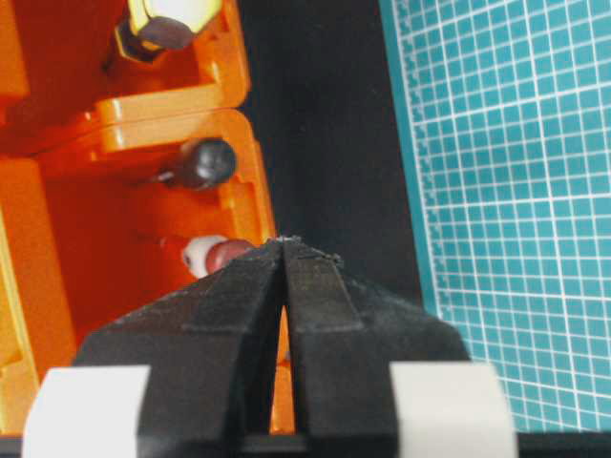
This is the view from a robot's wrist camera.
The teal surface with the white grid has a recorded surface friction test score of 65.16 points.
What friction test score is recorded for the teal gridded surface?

The recorded friction test score is 65.16 points.

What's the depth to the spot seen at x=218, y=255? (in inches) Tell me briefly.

8.6 in.

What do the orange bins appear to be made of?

They appear to be made of plastic.

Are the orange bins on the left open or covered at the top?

They are open at the top.

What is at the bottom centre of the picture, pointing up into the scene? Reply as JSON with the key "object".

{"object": "gripper"}

